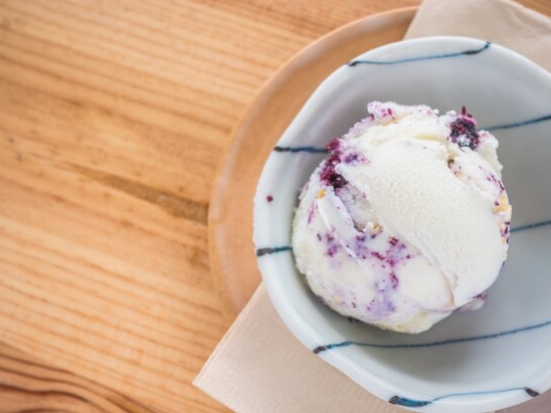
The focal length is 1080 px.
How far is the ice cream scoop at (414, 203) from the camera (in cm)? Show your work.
Opposite edges: (400, 104), (400, 332)
Real span ~ 6.4 cm
Apparent span = 332 - 104 = 228 px
Distance = focal length * real span / apparent span = 1080 * 6.4 / 228 = 30.3 cm
